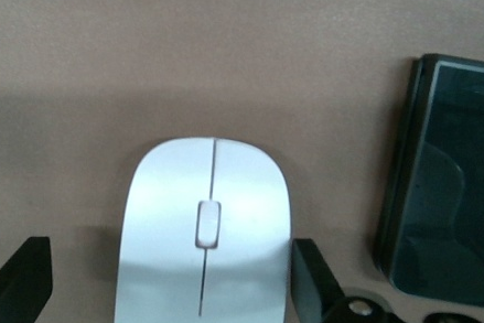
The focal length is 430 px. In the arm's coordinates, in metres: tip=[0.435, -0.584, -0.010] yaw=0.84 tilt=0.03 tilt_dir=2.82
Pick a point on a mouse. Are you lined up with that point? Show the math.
Mouse: pixel (206, 245)
Going straight down, the gripper lands at: (171, 271)
Gap right in the picture ≈ 0.013 m
Gap up in the picture ≈ 0.020 m
Picture right, in the arm's axes = (cos(yaw), sin(yaw)) = (cos(0.84), sin(0.84)) = (0.667, 0.745)
Picture up, in the arm's axes = (-sin(yaw), cos(yaw)) = (-0.745, 0.667)
Move = gap right × picture right + gap up × picture up = 0.013 × (0.667, 0.745) + 0.020 × (-0.745, 0.667) = (-0.006, 0.023) m
New position = tip + move = (0.435, -0.584) + (-0.006, 0.023) = (0.429, -0.561) m
Distance to move = √((-0.006)² + 0.023²) = 0.024 m
Lined up (within 0.02 m)? 0.024 ≥ 0.02, so no
